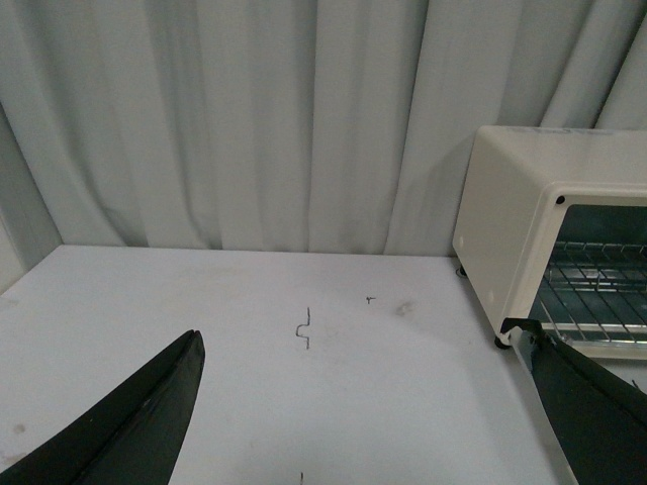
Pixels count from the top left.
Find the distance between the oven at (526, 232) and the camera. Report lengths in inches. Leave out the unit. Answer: 14.6
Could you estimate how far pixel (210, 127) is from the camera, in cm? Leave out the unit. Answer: 50.5
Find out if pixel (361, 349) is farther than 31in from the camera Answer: no
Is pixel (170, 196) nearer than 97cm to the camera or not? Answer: yes
